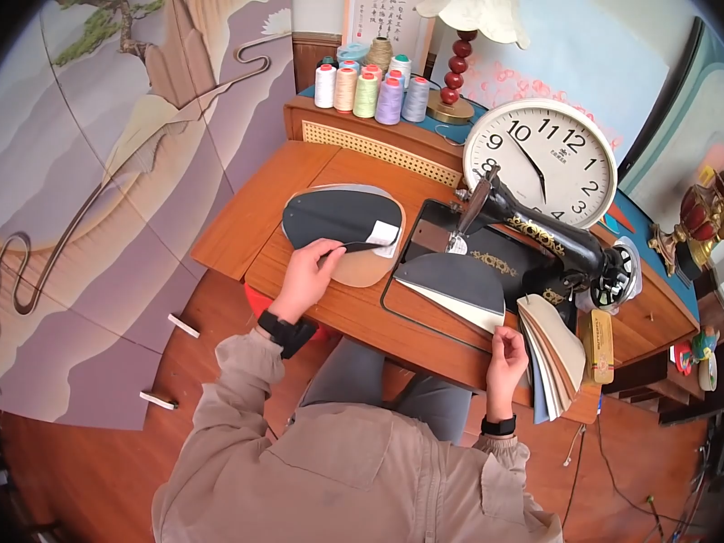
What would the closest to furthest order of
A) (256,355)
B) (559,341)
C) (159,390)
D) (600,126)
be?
(256,355) → (559,341) → (600,126) → (159,390)

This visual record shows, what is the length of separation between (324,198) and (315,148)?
230mm

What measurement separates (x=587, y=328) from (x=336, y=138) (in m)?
0.744

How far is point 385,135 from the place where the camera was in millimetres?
591

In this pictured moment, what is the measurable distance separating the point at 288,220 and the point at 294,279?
163mm

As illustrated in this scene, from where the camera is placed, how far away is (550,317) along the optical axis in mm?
432

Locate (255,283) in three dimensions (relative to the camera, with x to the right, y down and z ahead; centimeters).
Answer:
(-18.9, 2.0, 47.1)

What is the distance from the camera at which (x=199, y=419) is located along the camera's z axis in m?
0.282

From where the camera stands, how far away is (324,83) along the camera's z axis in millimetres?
529

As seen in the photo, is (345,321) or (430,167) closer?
(345,321)

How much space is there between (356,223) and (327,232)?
55 millimetres

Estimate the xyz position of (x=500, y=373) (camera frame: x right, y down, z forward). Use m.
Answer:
(0.213, 0.156, 0.372)

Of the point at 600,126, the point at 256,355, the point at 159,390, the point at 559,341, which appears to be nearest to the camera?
the point at 256,355

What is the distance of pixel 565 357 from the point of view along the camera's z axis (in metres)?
0.392

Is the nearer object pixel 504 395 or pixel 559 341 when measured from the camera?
pixel 504 395

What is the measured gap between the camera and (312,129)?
25.75 inches

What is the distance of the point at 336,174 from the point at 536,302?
1.631 feet

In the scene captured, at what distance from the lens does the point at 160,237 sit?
854 mm

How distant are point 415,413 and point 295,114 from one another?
802 millimetres

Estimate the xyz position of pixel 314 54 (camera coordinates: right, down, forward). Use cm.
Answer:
(-18.4, -81.7, 80.5)

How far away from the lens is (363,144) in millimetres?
641

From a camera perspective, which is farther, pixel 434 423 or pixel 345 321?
pixel 434 423

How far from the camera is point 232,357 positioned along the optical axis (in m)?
0.339
